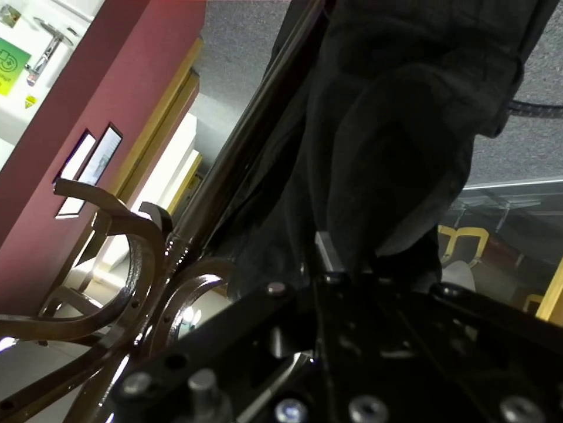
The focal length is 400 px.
Estimate depth: pixel x=149, y=170.
Answer:
3.90 metres
how far between pixel x=149, y=170 and pixel x=53, y=207
Answer:
1.81 metres
Give the depth of pixel x=65, y=182 relative to the camera.
Answer:
0.40 metres
How far back from the lens is pixel x=526, y=176?
Answer:
3.00 metres
Of pixel x=498, y=171 and pixel x=53, y=207, which one is farther from the camera?
Answer:
pixel x=498, y=171
how far away is pixel x=145, y=19 from the camera in this shot
Answer:
1.93 metres
